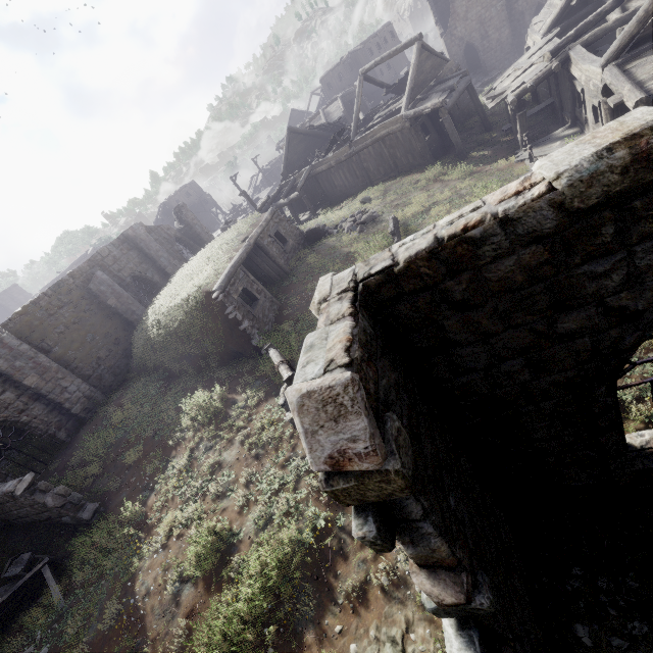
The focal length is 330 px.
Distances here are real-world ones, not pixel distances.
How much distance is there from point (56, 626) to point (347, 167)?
27.1m

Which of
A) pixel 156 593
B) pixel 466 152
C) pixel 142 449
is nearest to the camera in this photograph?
pixel 156 593

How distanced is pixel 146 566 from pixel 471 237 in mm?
9853

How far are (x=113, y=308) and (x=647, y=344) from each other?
2036 centimetres

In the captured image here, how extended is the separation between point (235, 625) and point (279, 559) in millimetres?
1181

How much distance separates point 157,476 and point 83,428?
19.4 ft

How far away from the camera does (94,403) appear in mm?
14383

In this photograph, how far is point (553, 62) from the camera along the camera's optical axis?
47.3 ft

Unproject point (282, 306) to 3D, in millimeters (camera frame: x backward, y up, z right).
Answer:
(-14781, 901, -2009)

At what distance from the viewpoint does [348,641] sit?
5367 mm

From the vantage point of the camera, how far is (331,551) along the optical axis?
6543 millimetres

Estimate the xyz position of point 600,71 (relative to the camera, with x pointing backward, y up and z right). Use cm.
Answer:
(-1119, 872, 939)

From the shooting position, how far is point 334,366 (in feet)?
7.57

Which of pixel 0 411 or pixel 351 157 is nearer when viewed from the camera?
pixel 0 411

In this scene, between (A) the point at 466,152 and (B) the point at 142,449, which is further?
(A) the point at 466,152

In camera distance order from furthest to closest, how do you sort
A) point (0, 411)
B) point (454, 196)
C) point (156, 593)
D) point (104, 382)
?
point (454, 196), point (104, 382), point (0, 411), point (156, 593)

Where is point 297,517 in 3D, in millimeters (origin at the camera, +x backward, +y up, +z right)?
(-7211, -4225, -642)

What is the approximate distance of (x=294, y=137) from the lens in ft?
104

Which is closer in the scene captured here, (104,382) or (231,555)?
(231,555)

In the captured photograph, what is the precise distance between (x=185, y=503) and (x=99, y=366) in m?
9.94

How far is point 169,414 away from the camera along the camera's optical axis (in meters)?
11.9

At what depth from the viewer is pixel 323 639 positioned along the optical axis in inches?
217

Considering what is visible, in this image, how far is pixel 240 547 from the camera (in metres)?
7.25
